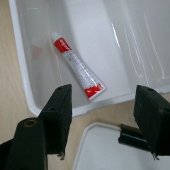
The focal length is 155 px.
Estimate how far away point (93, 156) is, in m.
0.232
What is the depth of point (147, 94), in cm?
8.7
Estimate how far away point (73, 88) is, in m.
0.272
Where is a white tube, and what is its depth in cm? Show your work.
Pixel: (78, 66)
Edge pixels: (52, 35), (97, 94)
Size in the image = √((97 - 52)² + (94 - 35)²) = 74 px
Real size ≈ 13.9 cm
Depth = focal length · real size / size in the image = 155 · 13.9 / 74 = 29.1 cm
